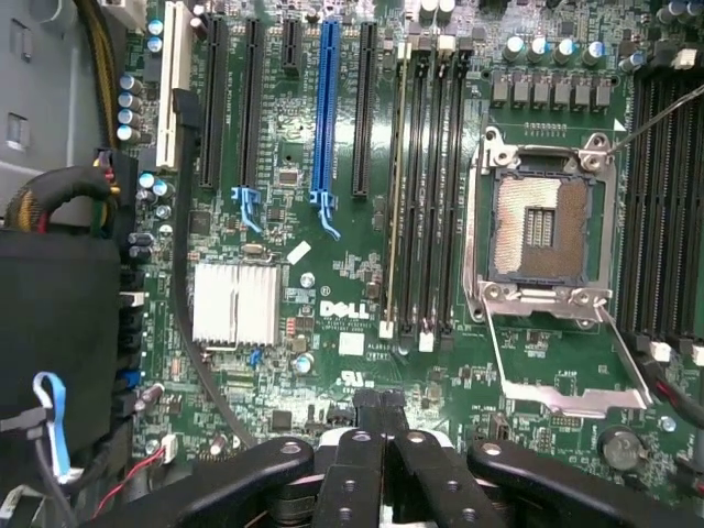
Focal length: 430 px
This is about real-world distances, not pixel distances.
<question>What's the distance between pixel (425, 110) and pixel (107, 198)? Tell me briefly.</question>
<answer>Straight-line distance, pixel (425, 110) to pixel (107, 198): 6.4 inches.</answer>
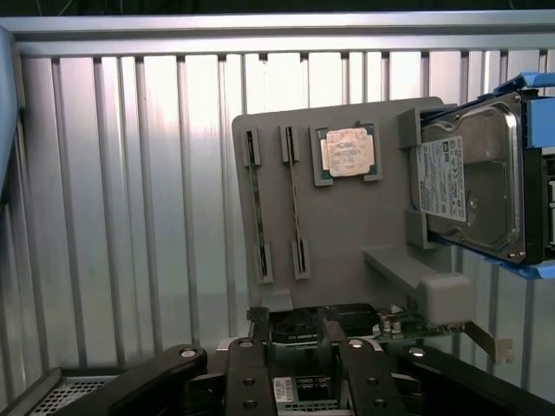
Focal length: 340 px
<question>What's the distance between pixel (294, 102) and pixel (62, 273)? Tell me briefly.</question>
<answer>Straight-line distance, pixel (294, 102) to pixel (62, 273): 11.4 inches.</answer>
